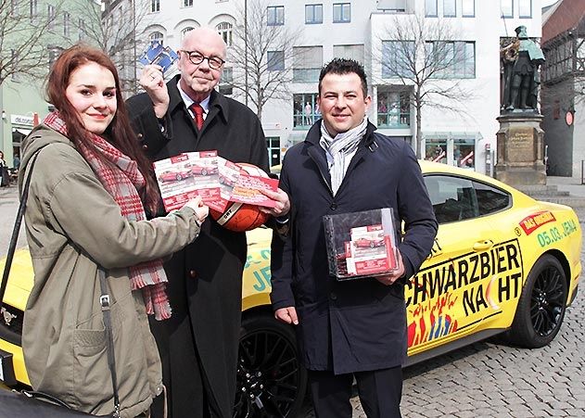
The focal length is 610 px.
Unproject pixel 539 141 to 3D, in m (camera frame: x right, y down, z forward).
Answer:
(7.54, -2.07, 18.78)

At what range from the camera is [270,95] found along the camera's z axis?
135ft

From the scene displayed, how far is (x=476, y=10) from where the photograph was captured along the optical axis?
1772 inches

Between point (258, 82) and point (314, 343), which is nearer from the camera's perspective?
point (314, 343)

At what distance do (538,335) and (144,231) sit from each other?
13.6 ft

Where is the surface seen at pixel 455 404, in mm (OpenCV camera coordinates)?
(1091, 1308, 4105)

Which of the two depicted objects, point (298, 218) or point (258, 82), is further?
point (258, 82)

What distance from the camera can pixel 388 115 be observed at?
44.7 meters

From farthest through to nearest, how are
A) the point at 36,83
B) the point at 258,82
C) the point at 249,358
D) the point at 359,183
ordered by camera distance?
the point at 258,82 > the point at 36,83 > the point at 249,358 > the point at 359,183

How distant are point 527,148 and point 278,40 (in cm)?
2724

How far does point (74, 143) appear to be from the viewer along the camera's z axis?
2.02m

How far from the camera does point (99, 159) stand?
2.06 meters

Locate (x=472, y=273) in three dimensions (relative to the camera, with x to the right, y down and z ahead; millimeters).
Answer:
(1301, 469, 4441)

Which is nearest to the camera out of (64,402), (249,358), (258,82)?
(64,402)

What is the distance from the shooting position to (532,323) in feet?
16.7

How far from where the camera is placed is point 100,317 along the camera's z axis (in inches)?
76.8

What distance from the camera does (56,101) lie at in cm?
206

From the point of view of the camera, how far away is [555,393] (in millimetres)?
4250

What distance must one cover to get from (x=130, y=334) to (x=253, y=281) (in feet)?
5.12

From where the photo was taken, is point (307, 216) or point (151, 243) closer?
point (151, 243)

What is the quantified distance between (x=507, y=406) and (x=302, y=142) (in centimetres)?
242

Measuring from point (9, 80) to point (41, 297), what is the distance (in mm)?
37366

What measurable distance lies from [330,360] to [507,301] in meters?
2.56
